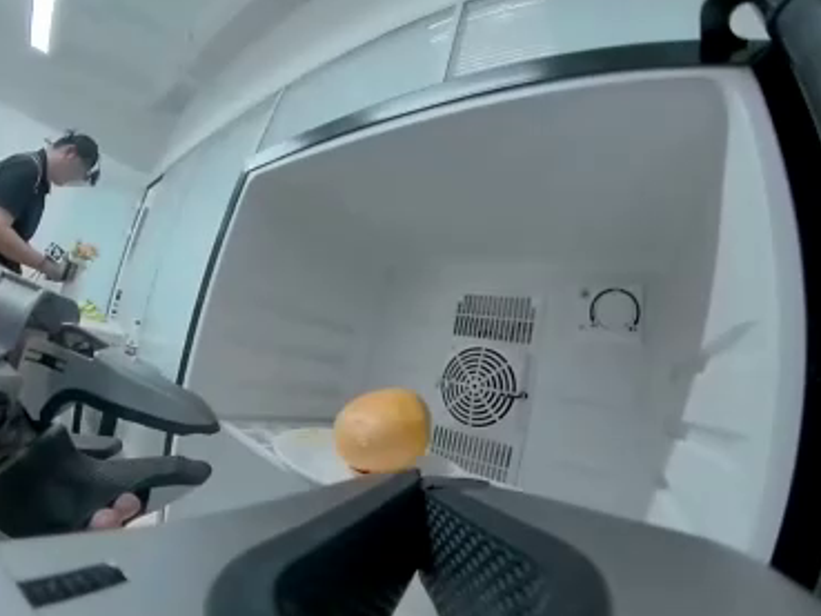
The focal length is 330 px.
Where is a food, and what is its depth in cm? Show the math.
Position in the image: (383, 430)
Opposite edges: (334, 437), (431, 424)
Size in the image = √((431 - 334)² + (437 - 424)²) = 98 px
Real size ≈ 6.7 cm
Depth = focal length × real size / size in the image = 330 × 6.7 / 98 = 22.6 cm
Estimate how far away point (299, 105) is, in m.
1.38
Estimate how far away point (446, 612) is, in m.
0.08
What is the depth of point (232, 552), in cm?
5.5
